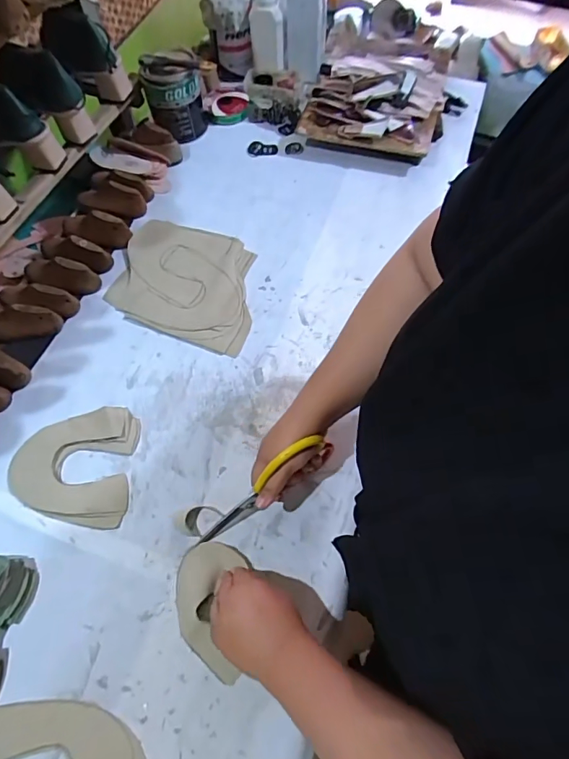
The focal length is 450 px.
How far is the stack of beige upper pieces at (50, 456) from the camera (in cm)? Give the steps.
Edges: (7, 480), (128, 480)
True size: about 17.1 cm
Size in pixels = 128 - 7 = 121 px
Distance = focal length * true size / size in pixels = 450 * 17.1 / 121 = 63.6 cm
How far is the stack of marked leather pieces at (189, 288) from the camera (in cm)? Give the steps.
Edges: (112, 283), (248, 333)
True size: about 25.0 cm
Size in pixels = sqrt((248 - 112)^2 + (333 - 283)^2) = 145 px
Distance = focal length * true size / size in pixels = 450 * 25.0 / 145 = 77.6 cm
